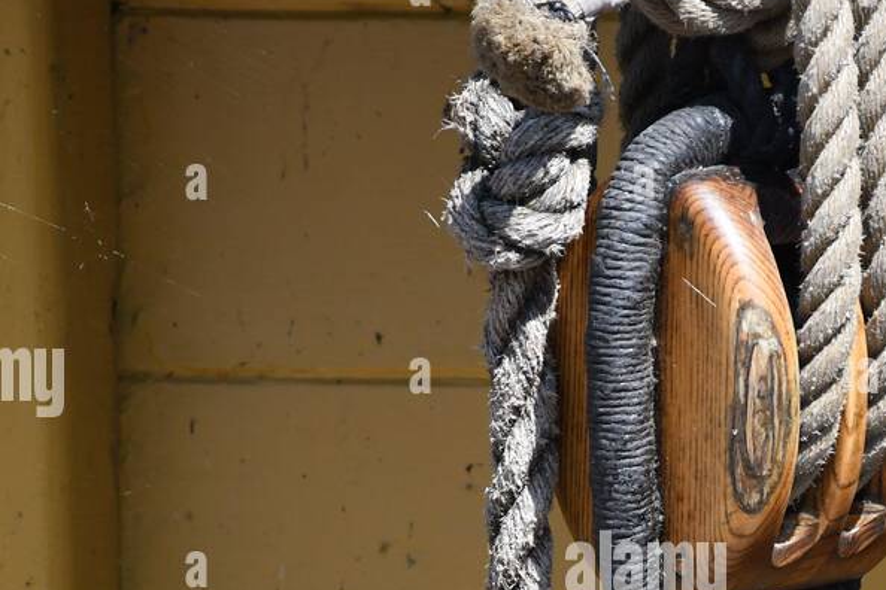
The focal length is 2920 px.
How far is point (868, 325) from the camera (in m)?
1.474
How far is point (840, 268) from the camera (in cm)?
144.6
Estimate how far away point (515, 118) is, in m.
1.413
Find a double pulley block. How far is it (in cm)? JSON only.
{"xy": [748, 400], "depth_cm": 141.6}
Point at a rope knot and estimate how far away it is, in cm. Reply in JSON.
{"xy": [519, 178], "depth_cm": 140.9}
